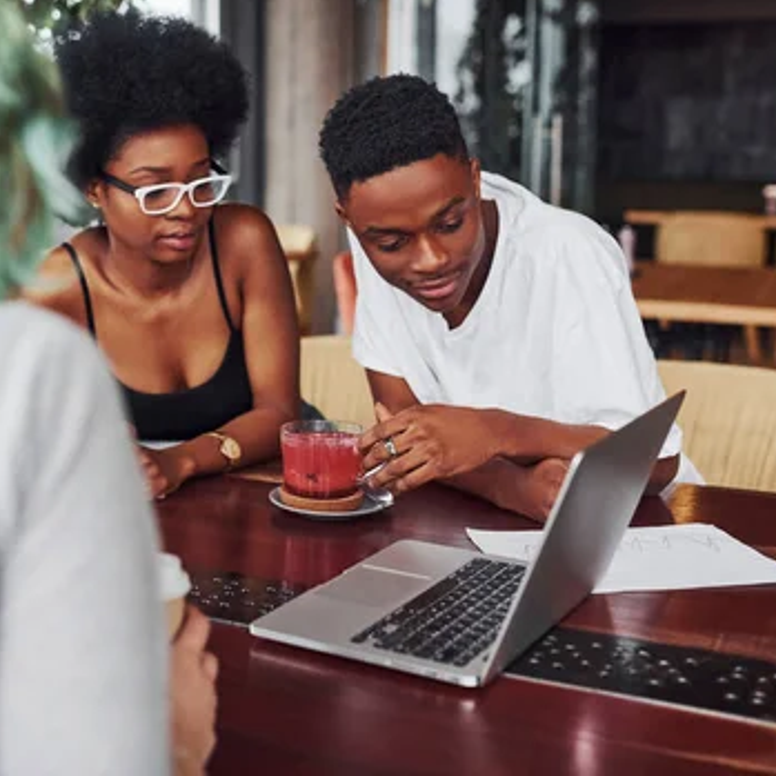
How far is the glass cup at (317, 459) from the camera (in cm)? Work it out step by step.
Opposite edges: (281, 459), (361, 459)
Real span ≈ 9.9 cm
Apparent span = 361 - 281 = 80 px
Focal length ≈ 1280 px
Depth = focal length · real span / apparent span = 1280 · 9.9 / 80 = 158.4 cm
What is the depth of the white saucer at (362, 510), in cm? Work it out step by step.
Opposite edges: (268, 498), (393, 504)
Real span ≈ 15.5 cm
Apparent span = √((393 - 268)² + (504 - 498)²) = 125 px
Depth = focal length · real span / apparent span = 1280 · 15.5 / 125 = 158.7 cm
